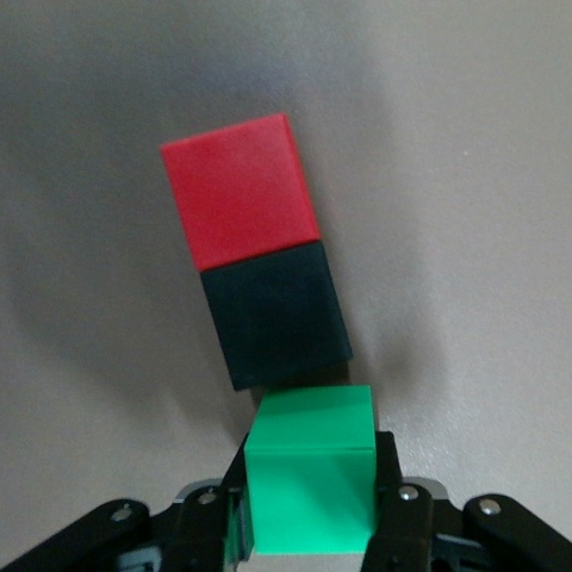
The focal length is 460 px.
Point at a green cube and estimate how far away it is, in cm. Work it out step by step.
Pixel: (315, 477)
Edges: (246, 472), (376, 469)
Span in the image = √((376 − 246)² + (472 − 469)²) = 130 px
Actual span ≈ 3.4 cm
Distance = focal length × actual span / span in the image = 460 × 3.4 / 130 = 12.0 cm
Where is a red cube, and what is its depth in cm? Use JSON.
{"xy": [241, 187], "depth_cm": 12.2}
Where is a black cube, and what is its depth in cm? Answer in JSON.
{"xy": [278, 312], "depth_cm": 12.5}
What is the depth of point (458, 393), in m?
0.17
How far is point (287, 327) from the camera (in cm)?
12.6
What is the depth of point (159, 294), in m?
0.16
